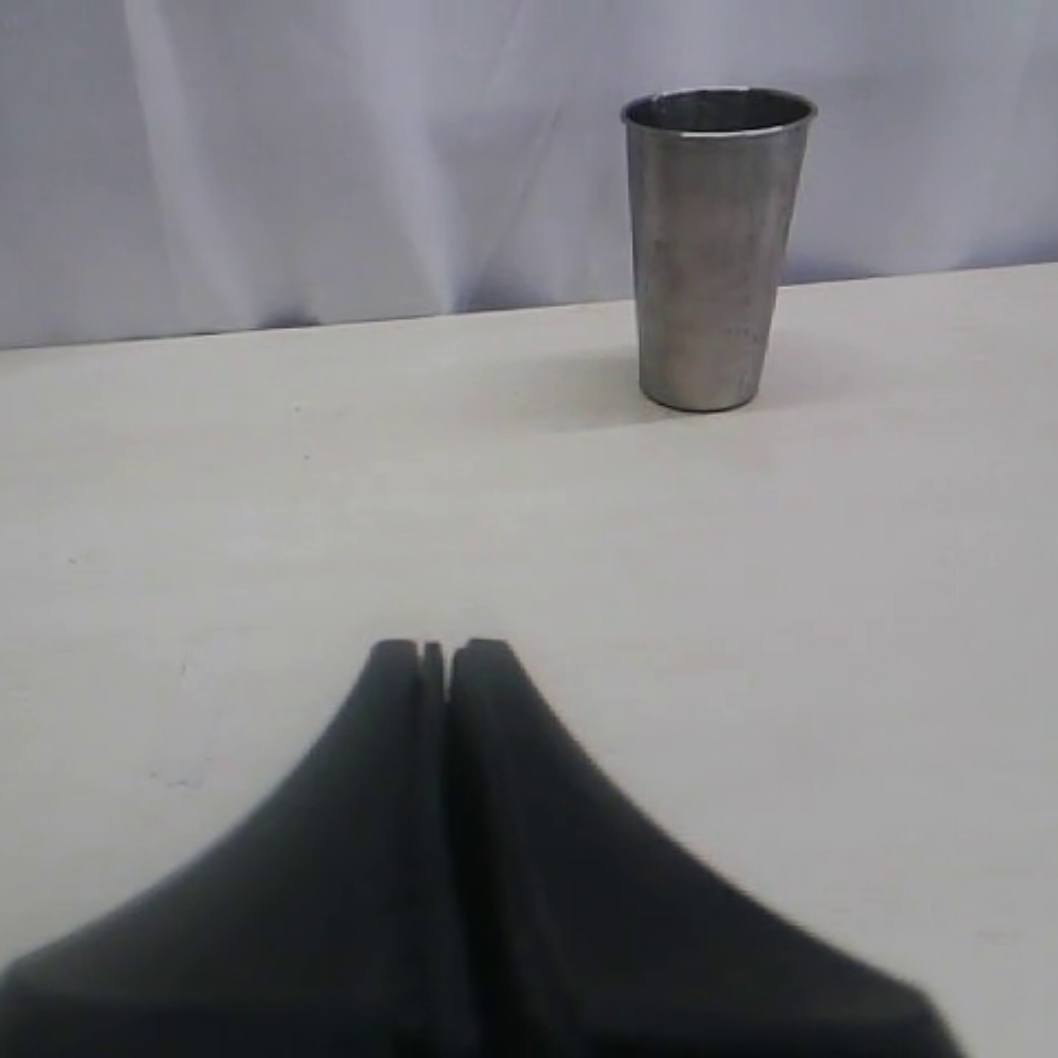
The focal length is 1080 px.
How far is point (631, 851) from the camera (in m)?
0.074
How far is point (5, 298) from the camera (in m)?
0.650
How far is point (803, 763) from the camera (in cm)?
35.1
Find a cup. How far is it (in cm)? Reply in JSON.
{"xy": [715, 245], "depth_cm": 50.0}
